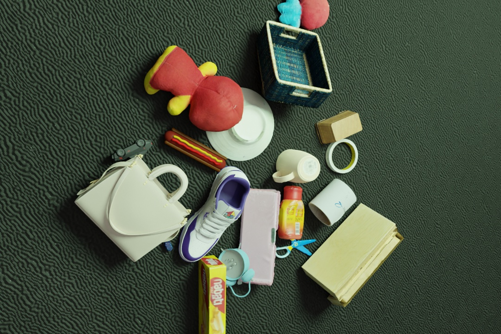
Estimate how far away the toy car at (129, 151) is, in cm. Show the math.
Edge pixels: (110, 156), (152, 144)
Actual span: about 9.2 cm
Apparent span = sqrt((152 - 110)^2 + (156 - 144)^2) = 44 px
Focal length: about 430 px
Distance from the camera = focal length * actual span / apparent span = 430 * 9.2 / 44 = 89.9 cm
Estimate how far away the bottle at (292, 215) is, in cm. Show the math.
Edge pixels: (294, 185), (289, 239)
Actual span: about 13.8 cm
Apparent span = sqrt((294 - 289)^2 + (239 - 185)^2) = 54 px
Distance from the camera = focal length * actual span / apparent span = 430 * 13.8 / 54 = 109.9 cm
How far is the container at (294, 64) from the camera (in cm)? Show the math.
Edge pixels: (294, 26), (294, 104)
Actual span: about 18.2 cm
Apparent span = 104 - 26 = 78 px
Distance from the camera = focal length * actual span / apparent span = 430 * 18.2 / 78 = 100.3 cm
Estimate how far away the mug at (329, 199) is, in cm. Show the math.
Edge pixels: (316, 217), (349, 186)
Actual span: about 12.0 cm
Apparent span = sqrt((349 - 316)^2 + (217 - 186)^2) = 45 px
Distance from the camera = focal length * actual span / apparent span = 430 * 12.0 / 45 = 114.7 cm
